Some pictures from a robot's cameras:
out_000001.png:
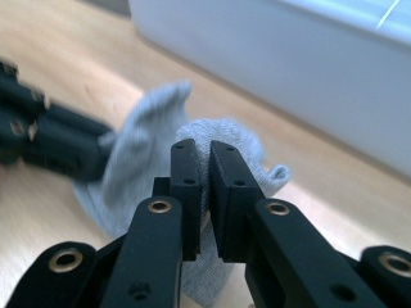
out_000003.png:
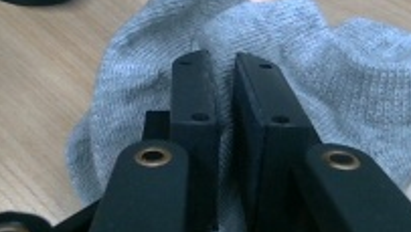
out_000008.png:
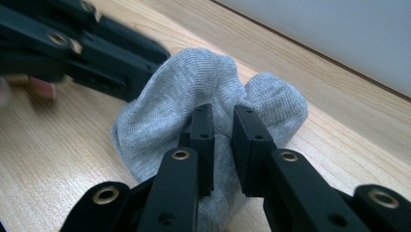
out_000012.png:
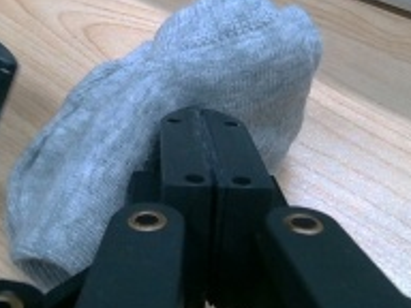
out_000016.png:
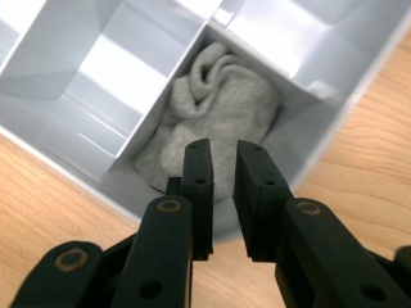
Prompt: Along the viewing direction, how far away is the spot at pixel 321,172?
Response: 17.8 cm

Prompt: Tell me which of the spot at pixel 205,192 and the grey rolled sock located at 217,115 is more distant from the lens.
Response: the grey rolled sock located at 217,115

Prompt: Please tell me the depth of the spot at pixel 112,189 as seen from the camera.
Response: 10.5 cm

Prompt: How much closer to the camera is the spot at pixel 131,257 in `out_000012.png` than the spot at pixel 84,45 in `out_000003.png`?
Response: 9.0 cm

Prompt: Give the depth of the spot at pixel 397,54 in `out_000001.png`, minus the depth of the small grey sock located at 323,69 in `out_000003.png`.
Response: 3.3 cm

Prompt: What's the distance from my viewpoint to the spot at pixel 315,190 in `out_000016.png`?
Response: 17.8 cm

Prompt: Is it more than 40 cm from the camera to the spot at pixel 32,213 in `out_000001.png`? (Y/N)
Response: N

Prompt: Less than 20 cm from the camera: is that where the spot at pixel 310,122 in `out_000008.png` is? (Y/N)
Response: Y

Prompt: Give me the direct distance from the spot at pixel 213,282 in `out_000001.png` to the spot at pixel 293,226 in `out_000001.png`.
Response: 5.4 cm

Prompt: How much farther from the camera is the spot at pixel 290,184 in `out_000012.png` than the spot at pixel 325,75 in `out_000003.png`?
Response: 4.0 cm

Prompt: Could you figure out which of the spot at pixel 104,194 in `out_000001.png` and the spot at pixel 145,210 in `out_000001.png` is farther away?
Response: the spot at pixel 104,194 in `out_000001.png`

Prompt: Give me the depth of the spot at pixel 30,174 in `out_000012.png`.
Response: 9.9 cm

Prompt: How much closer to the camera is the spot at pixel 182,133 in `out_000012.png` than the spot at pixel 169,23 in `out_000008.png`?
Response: 9.4 cm

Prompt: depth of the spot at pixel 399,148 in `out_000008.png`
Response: 11.9 cm

